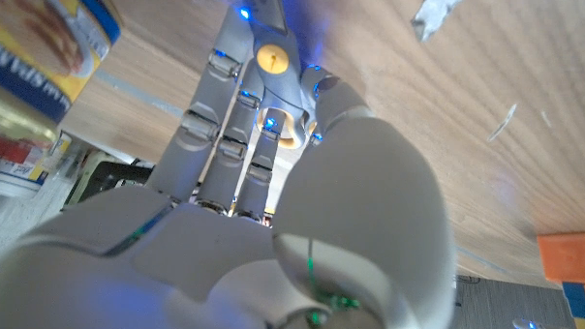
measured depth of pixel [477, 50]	10.3 cm
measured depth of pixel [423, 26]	9.8 cm
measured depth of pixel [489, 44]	10.0 cm
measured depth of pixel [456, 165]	18.6 cm
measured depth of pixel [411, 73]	11.9 cm
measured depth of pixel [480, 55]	10.4 cm
